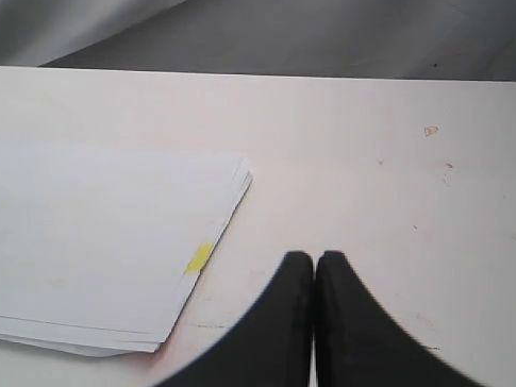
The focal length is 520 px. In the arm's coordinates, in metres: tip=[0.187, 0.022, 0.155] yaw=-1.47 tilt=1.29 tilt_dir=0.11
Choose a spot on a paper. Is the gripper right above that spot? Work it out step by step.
Paper: at (85, 235)
Where the gripper would land: below the image
Offset right in the image ≈ -0.175 m
Offset up in the image ≈ 0.223 m
Image right, in the arm's axes = (cos(yaw), sin(yaw)) = (cos(-1.47), sin(-1.47)) = (0.101, -0.995)
Image up, in the arm's axes = (-sin(yaw), cos(yaw)) = (0.995, 0.101)
Move = offset right × image right + offset up × image up = -0.175 × (0.101, -0.995) + 0.223 × (0.995, 0.101) = (0.204, 0.197) m
Goal = tip + move = (0.187, 0.022) + (0.204, 0.197) = (0.391, 0.219) m
Distance to move = √(0.204² + 0.197²) = 0.284 m
Lined up (within 0.02 m)? 0.284 ≥ 0.02, so no
